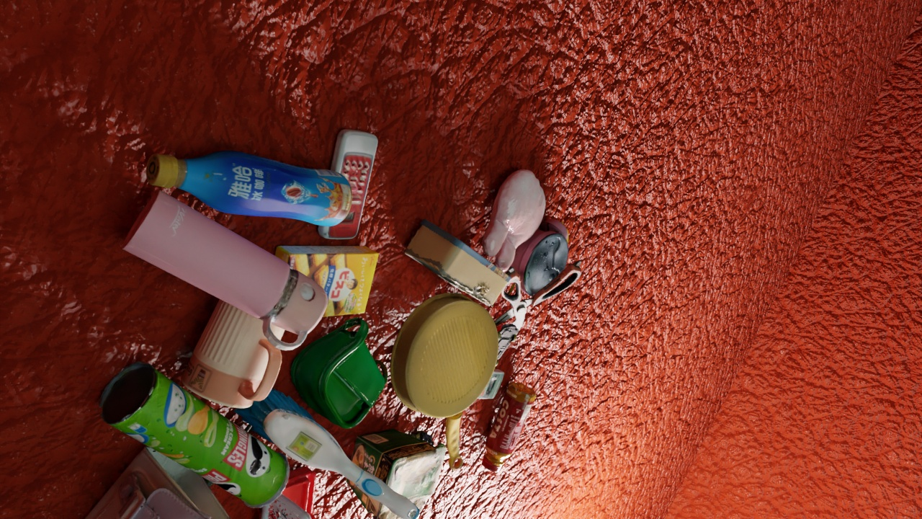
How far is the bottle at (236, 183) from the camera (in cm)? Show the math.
Edges: (146, 172), (351, 198)
Physical span across the view: about 21.6 cm
Span in the image = sqrt((351 - 146)^2 + (198 - 172)^2) = 207 px
Focal length: about 660 px
Depth = focal length * physical span / span in the image = 660 * 21.6 / 207 = 68.9 cm
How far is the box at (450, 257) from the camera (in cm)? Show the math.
Edges: (414, 235), (501, 292)
Physical span across the view: about 15.2 cm
Span in the image = sqrt((501 - 414)^2 + (292 - 235)^2) = 104 px
Depth = focal length * physical span / span in the image = 660 * 15.2 / 104 = 96.5 cm
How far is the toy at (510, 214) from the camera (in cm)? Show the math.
Edges: (532, 171), (498, 267)
Physical span across the view: about 16.0 cm
Span in the image = sqrt((532 - 498)^2 + (267 - 171)^2) = 102 px
Depth = focal length * physical span / span in the image = 660 * 16.0 / 102 = 103.5 cm
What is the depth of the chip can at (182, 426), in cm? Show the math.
Edges: (109, 381), (278, 497)
Physical span across the view: about 23.1 cm
Span in the image = sqrt((278 - 109)^2 + (497 - 381)^2) = 205 px
Depth = focal length * physical span / span in the image = 660 * 23.1 / 205 = 74.4 cm
